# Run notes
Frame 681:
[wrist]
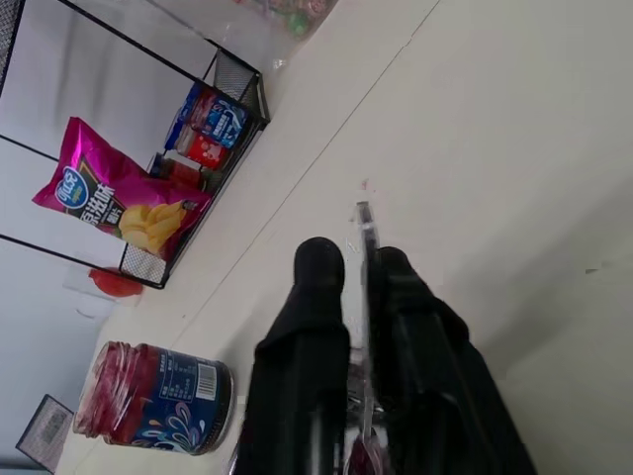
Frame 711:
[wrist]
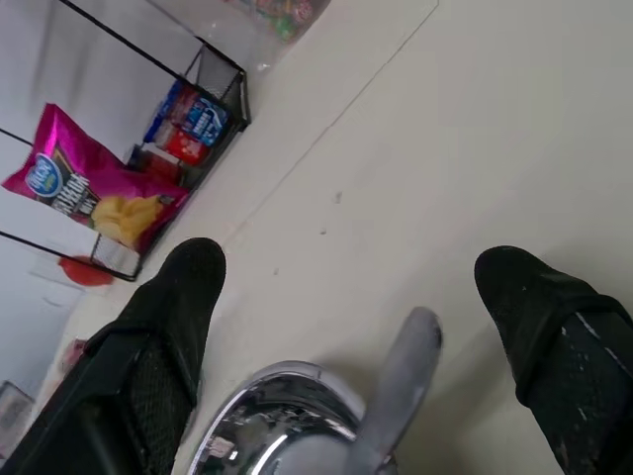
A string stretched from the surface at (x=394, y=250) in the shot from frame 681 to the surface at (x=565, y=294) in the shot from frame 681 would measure 61 mm.
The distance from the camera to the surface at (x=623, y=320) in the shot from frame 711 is 64 mm.
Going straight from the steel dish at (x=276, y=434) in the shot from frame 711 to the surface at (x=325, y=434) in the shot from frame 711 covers 27 mm.
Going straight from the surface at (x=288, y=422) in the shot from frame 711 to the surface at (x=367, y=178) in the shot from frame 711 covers 140 mm.
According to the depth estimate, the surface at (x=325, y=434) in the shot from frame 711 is 152 mm from the camera.
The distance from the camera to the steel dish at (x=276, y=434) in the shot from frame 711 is 167 mm.
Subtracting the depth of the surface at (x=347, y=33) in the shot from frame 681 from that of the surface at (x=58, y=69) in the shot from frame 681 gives 260 mm.
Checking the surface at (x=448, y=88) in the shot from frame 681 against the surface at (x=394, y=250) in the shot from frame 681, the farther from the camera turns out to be the surface at (x=448, y=88) in the shot from frame 681.
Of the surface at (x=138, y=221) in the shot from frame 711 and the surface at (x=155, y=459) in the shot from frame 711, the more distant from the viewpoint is the surface at (x=138, y=221) in the shot from frame 711.
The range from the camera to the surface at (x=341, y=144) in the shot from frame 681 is 285 mm.
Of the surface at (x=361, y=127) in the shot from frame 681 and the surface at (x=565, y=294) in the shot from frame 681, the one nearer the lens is the surface at (x=565, y=294) in the shot from frame 681.
